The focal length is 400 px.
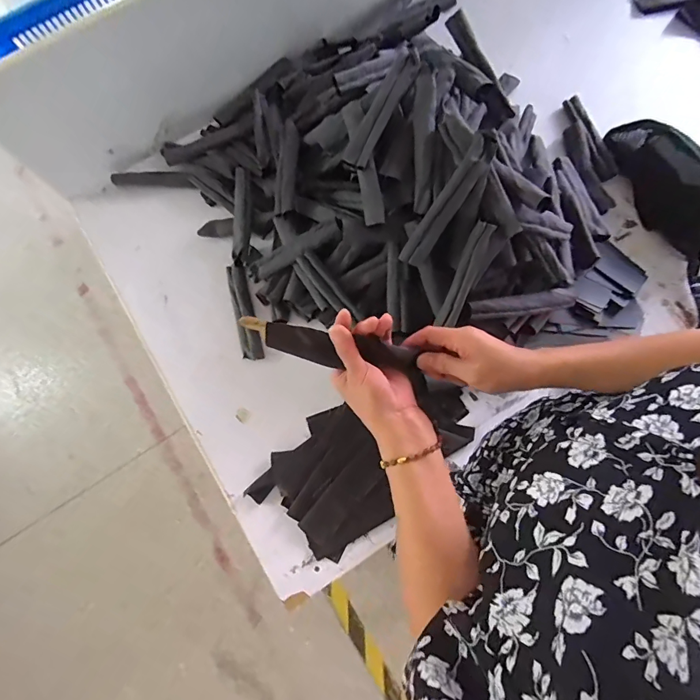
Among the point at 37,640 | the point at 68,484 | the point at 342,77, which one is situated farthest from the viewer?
the point at 68,484

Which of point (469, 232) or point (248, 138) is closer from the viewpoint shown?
point (469, 232)

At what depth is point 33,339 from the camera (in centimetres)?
158.0

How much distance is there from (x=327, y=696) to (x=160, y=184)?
5.269 feet

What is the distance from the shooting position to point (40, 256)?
1.60 meters

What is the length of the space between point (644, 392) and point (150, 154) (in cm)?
92.4

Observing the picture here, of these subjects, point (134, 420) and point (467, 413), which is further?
point (134, 420)

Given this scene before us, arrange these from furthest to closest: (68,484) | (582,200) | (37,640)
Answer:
(68,484) → (37,640) → (582,200)

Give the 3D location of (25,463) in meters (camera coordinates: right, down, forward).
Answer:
(-1.197, 0.418, 1.476)

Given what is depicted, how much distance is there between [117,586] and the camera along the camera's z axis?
1.28 m

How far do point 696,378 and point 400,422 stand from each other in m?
0.24

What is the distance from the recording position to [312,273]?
2.162 ft

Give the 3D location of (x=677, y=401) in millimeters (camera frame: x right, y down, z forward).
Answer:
(222, 35, 271)

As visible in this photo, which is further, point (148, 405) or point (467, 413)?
point (148, 405)

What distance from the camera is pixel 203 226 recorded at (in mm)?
749

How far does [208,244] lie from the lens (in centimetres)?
76.1

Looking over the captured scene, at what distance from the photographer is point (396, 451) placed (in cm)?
40.5

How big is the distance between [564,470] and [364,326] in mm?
218

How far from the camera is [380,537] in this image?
64.5 centimetres

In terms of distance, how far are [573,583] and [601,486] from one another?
68 mm

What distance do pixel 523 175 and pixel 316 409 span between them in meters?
0.48

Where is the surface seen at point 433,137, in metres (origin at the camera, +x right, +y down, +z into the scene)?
(0.117, -0.296, 0.558)

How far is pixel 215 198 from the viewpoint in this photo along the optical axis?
0.78 m
